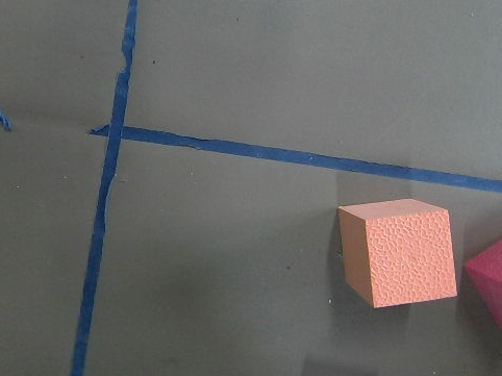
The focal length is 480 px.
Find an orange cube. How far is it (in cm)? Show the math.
Location: (396, 242)
Edge pixels: (344, 258), (450, 246)
Apparent span = sqrt((450 - 344)^2 + (258 - 246)^2) = 107 px
Actual span ≈ 7.7 cm
Distance = focal length * actual span / apparent span = 480 * 7.7 / 107 = 34.5 cm
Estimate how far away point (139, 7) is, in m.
0.372
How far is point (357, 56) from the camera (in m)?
0.386
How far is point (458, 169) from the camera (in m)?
0.392
